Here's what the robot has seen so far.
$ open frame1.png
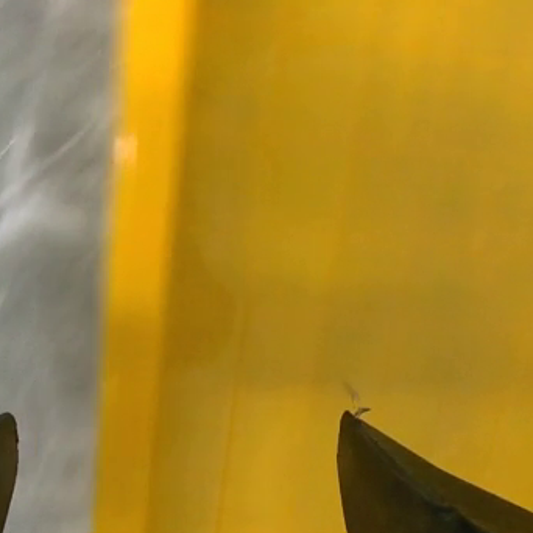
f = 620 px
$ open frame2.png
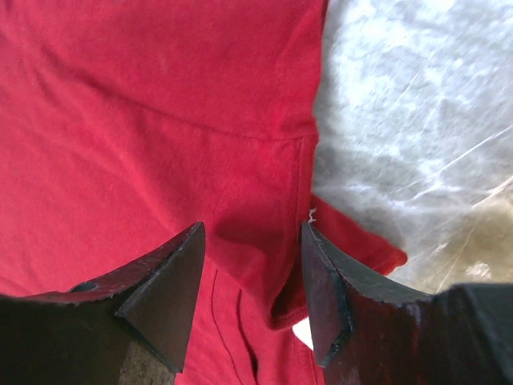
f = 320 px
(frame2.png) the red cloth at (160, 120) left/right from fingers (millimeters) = left by 52
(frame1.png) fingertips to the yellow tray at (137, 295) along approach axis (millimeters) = 50
